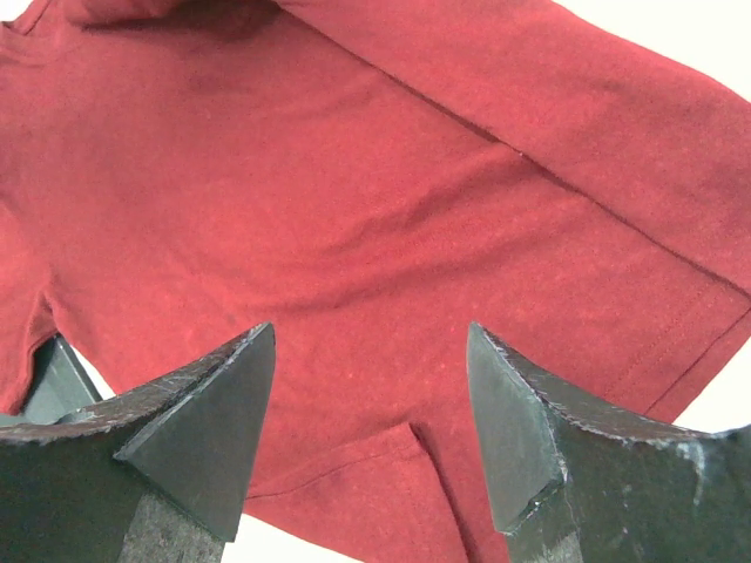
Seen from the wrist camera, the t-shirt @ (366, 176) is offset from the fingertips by 0.7 cm to the left.
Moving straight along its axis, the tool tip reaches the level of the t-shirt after 15.3 cm.
